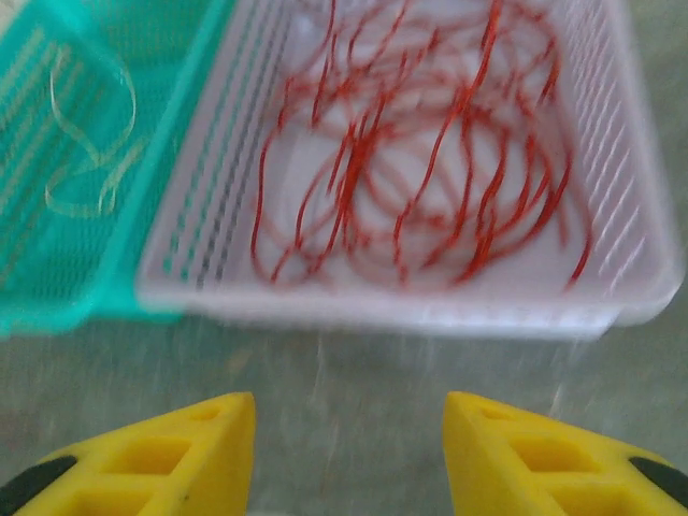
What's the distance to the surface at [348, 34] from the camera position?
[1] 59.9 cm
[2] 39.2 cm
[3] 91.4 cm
2
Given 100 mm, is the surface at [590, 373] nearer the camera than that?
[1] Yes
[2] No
2
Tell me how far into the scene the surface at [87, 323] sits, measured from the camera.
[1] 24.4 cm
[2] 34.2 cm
2
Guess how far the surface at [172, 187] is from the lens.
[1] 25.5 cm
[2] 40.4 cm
1
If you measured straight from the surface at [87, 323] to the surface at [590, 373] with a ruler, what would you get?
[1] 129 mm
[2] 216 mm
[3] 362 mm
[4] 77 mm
3
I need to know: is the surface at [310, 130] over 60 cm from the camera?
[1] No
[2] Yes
1
